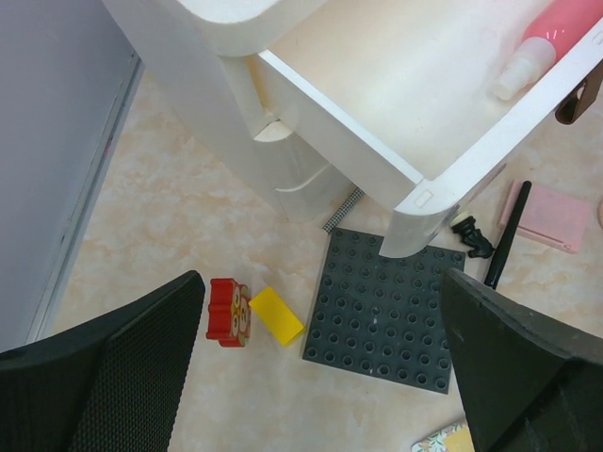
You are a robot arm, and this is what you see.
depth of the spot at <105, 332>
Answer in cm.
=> around 8.9 cm
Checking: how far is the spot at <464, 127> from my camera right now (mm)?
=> around 250 mm
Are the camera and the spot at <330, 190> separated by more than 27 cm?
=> yes
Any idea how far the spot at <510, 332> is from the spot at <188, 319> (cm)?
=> around 9.4 cm
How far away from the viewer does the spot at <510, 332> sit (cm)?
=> around 9.1 cm
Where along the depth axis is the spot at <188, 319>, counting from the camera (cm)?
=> around 13.3 cm
